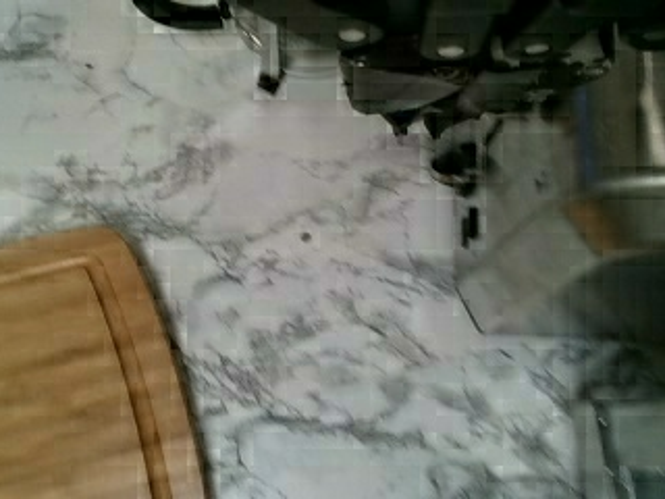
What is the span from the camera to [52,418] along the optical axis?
1.057 feet

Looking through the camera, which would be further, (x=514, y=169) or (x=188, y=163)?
(x=188, y=163)

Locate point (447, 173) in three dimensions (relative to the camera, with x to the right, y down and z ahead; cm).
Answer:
(5.8, -3.9, 32.8)

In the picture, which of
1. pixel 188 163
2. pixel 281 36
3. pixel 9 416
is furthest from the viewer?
pixel 188 163

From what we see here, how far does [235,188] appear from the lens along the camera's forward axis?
0.38 metres

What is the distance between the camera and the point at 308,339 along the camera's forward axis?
1.180ft

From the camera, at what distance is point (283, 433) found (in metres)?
0.34

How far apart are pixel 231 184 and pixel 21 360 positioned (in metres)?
0.15

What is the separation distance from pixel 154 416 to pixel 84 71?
21.9cm

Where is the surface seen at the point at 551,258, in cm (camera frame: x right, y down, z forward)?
(8.2, 0.3, 24.4)

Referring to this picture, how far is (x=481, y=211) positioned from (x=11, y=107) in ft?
0.94

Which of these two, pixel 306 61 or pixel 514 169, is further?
pixel 306 61

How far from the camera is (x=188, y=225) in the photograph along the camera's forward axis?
37.3 centimetres

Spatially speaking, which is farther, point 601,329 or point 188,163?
point 188,163

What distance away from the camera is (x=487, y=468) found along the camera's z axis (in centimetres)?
34.6

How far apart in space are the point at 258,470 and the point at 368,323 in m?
0.10

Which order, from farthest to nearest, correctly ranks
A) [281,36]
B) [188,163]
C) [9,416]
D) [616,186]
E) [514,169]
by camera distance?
[188,163] > [281,36] > [9,416] > [514,169] > [616,186]

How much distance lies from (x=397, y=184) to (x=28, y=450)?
0.25 metres

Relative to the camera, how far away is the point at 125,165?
38.1cm

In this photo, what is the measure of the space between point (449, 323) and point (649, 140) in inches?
7.22

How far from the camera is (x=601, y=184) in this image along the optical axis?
0.21 metres

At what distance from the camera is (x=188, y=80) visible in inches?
15.69

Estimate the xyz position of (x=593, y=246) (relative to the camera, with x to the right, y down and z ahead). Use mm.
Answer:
(89, -1, 223)
